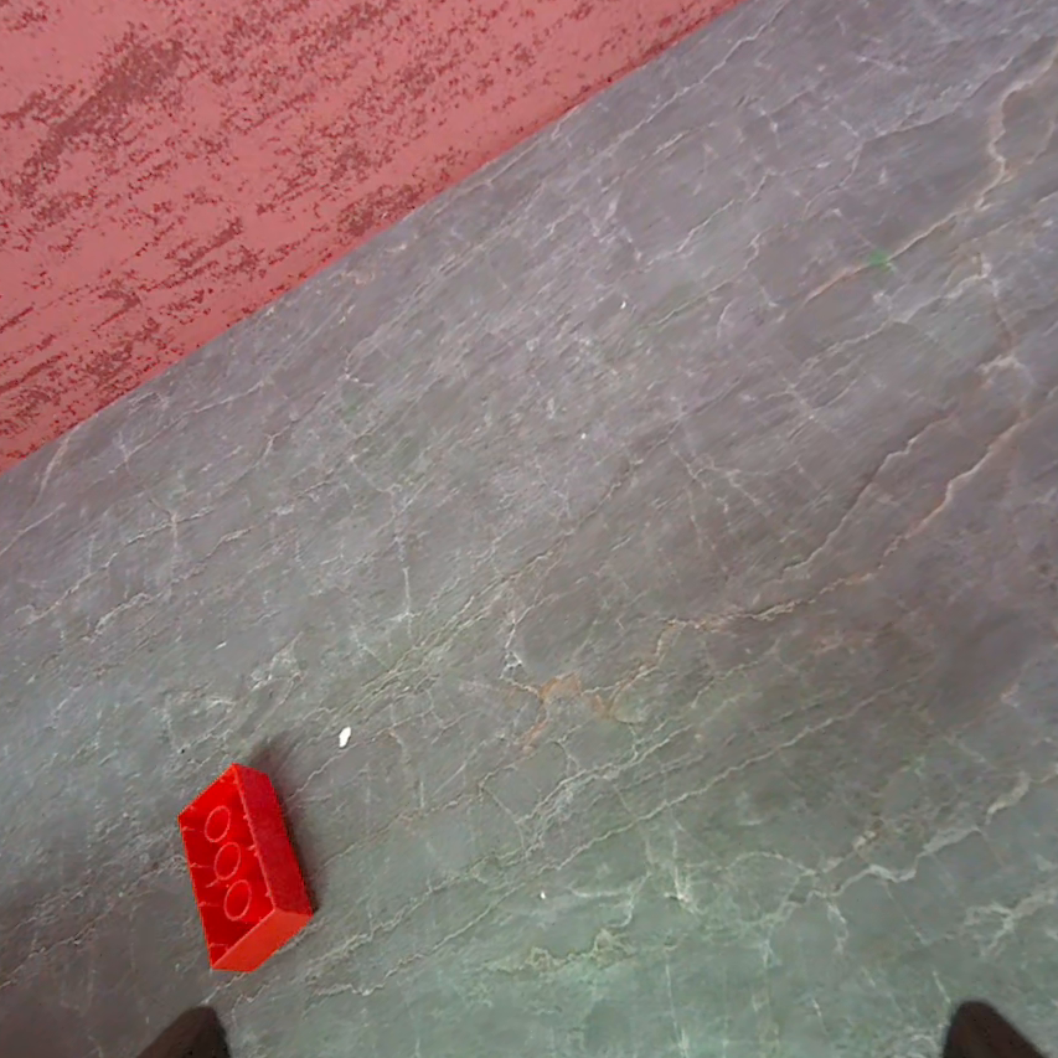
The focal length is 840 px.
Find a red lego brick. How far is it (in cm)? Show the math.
Position in the image: (235, 834)
Edge pixels: (225, 773), (266, 959)
Apparent size = √((266 − 225)² + (959 − 773)²) = 190 px
Real size ≈ 6.9 cm
Distance = focal length × real size / apparent size = 840 × 6.9 / 190 = 30.5 cm
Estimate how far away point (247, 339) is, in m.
0.49
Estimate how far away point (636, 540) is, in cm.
31.2
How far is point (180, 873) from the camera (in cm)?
34.9
